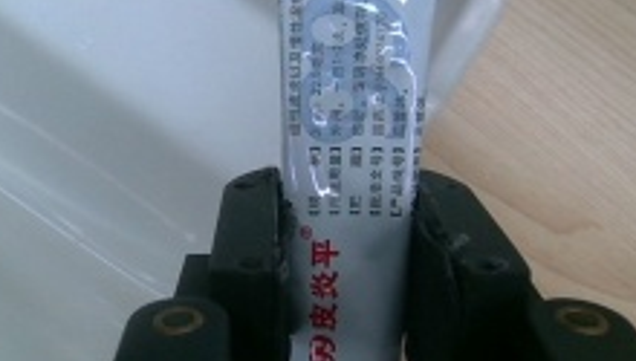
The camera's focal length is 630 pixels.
I want to know how far the silver printed ointment tube @ <345, 59> is from the camera. Tell me briefly. Answer: Looks like 8.1 cm.
How far is the spot at <200, 324> from me, looking through this camera? Tell me briefly. Answer: Depth: 6.7 cm.
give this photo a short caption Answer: printed tube between black gripper jaws
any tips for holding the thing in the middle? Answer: grip gently, don't squeeze it hard
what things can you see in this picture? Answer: there's a printed tube with red and dark lettering, a pair of black gripper jaws, a pale wood-grain surface and something whitish and shiny on the left.
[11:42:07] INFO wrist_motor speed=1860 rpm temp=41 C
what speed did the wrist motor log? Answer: the wrist motor logged a speed of 1860 rpm.
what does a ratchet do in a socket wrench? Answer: it lets the handle swing back freely while only turning the fastener in one direction.
Compute the depth of the spot at <105, 36> in camera coordinates. Tell me briefly. Answer: Roughly 25.9 cm from the viewpoint.
